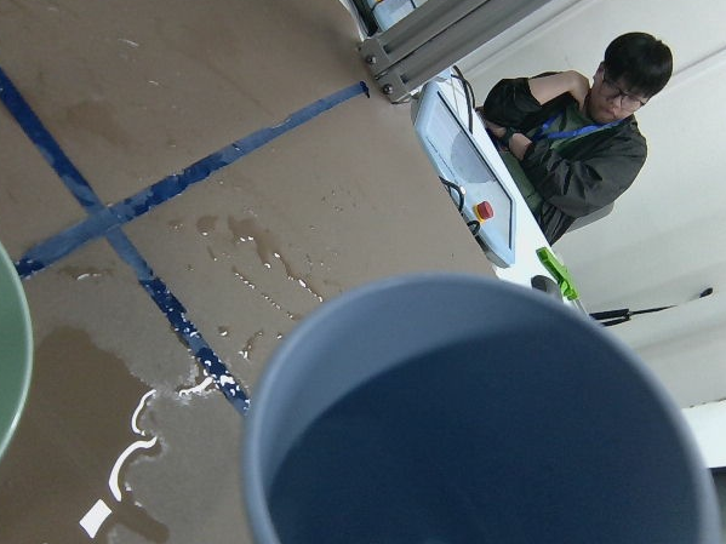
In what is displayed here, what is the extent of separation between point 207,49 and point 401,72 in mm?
234

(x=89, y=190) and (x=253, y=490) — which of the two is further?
(x=89, y=190)

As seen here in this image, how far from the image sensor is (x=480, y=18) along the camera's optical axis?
49.9cm

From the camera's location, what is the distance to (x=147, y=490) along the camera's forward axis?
0.731 feet

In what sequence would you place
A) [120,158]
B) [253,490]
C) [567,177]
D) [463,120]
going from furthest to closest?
[567,177] > [463,120] > [120,158] > [253,490]

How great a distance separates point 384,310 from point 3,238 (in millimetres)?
166

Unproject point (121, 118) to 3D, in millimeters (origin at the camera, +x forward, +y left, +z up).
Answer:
(284, 122, 78)

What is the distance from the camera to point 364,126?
50.6 centimetres

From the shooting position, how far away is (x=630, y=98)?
159.7 cm

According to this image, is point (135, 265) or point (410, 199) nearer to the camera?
point (135, 265)

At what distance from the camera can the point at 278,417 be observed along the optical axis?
0.398 ft

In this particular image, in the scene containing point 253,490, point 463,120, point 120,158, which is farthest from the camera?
point 463,120

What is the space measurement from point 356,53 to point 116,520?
47.0 centimetres

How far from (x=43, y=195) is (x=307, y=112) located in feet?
0.79

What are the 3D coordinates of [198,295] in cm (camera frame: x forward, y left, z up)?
(28.1, 8.2, -1.1)

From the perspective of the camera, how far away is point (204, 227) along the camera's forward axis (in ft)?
0.99

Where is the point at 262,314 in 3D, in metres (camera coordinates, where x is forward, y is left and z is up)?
(0.312, 0.056, -0.024)

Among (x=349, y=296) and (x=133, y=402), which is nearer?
(x=349, y=296)

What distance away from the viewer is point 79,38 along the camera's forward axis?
11.09 inches

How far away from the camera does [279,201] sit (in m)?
0.36

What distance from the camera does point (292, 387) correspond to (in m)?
0.12

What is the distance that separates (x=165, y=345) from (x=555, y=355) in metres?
0.18

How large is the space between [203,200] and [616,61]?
1.58 meters
